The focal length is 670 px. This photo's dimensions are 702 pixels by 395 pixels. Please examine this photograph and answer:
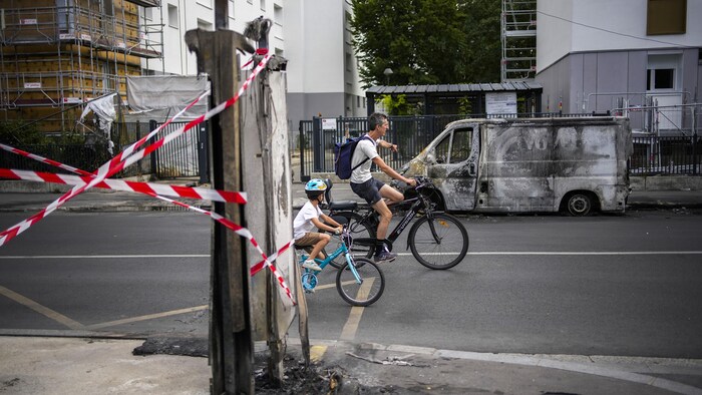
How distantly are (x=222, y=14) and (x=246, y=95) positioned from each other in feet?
1.56

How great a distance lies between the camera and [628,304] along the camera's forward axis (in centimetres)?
676

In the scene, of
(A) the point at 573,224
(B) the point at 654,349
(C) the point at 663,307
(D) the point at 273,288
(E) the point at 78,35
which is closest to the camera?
(D) the point at 273,288

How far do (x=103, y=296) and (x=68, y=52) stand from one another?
1965 centimetres

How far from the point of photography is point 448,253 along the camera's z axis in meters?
8.48

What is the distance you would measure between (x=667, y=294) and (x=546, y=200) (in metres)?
6.74

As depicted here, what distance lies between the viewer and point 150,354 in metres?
5.10

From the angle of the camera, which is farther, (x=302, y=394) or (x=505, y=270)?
(x=505, y=270)

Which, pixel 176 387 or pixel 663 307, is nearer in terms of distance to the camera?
pixel 176 387

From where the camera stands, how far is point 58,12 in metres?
24.1

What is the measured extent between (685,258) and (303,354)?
253 inches

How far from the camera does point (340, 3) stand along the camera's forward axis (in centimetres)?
4766

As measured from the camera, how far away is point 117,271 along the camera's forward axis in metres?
8.85

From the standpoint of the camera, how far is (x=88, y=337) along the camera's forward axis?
18.4 feet

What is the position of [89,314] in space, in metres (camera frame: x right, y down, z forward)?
(-2.65, 1.18, 6.77)

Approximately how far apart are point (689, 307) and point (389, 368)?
353cm

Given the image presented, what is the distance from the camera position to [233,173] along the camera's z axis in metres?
3.72

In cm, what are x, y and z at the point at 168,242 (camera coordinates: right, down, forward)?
(-301, 74, 1105)

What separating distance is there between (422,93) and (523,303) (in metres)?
20.4

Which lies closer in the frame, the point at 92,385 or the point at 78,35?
the point at 92,385

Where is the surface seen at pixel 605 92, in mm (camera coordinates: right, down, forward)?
(9787, -4034, 25703)

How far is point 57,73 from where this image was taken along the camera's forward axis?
24.0 meters

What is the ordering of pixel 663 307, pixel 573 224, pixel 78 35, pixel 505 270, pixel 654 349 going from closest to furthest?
1. pixel 654 349
2. pixel 663 307
3. pixel 505 270
4. pixel 573 224
5. pixel 78 35
